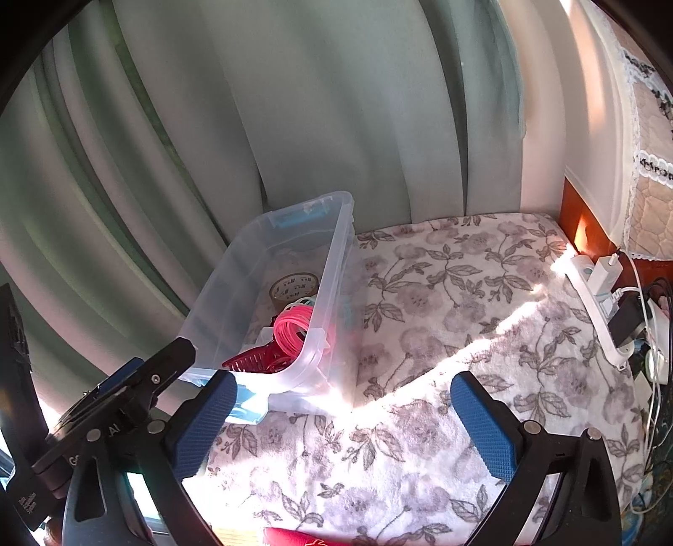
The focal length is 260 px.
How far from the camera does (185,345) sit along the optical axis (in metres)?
0.13

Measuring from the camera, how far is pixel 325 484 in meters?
0.26

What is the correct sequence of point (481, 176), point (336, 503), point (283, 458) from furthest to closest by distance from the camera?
point (481, 176) → point (283, 458) → point (336, 503)

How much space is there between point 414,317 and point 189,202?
1.454 ft

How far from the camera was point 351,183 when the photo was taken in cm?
44.4

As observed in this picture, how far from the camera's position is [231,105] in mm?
323

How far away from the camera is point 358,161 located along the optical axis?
0.41m

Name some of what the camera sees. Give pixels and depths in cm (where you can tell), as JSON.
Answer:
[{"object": "clear plastic storage bin", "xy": [266, 303]}, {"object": "floral blanket", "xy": [463, 319], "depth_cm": 33.9}]

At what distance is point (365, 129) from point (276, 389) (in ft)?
1.29

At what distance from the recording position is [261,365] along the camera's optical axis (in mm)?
297

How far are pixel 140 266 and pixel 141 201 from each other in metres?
0.12

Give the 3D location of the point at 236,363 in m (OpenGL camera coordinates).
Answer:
(-0.129, -0.084, -0.292)

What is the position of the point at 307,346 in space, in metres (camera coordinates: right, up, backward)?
(-0.027, -0.040, -0.201)

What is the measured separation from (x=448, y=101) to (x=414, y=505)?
0.53 m

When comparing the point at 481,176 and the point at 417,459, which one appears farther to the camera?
the point at 481,176

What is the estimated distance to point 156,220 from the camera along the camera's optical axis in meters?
0.36

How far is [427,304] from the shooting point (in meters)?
0.38
